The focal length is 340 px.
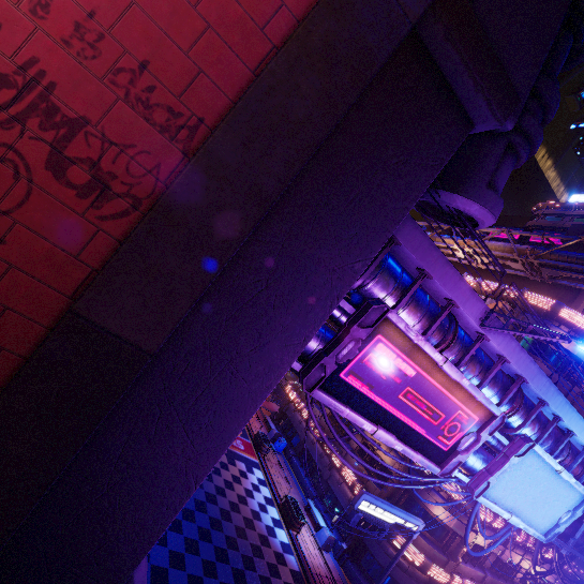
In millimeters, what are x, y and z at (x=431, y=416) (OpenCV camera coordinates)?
(4361, 3876, 10793)

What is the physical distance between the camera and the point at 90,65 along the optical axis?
4.10m

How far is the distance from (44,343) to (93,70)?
3.45 metres

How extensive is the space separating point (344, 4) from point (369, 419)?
9602 mm

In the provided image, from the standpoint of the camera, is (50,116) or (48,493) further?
(48,493)

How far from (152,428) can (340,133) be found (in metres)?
6.52

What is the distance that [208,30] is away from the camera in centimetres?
444

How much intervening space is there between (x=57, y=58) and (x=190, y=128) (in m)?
1.60

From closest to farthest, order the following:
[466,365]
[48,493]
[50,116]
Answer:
[50,116]
[48,493]
[466,365]

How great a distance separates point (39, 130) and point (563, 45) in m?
12.0

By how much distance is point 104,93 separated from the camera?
13.8 ft

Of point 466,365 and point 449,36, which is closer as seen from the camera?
point 449,36

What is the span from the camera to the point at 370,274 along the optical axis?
9.12 metres

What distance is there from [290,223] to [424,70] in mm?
4045

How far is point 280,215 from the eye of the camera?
6316 mm

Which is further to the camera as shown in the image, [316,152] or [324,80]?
[316,152]

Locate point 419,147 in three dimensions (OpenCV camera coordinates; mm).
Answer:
(2642, -2998, 7009)

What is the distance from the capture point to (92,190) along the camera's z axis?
4.44 meters

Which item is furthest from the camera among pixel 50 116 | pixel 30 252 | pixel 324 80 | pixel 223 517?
pixel 223 517

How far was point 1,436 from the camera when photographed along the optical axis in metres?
4.51

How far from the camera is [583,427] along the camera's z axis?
14515mm

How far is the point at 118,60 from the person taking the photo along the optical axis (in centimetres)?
418

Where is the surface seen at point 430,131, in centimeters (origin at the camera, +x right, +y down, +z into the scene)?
(287, -333, 701)
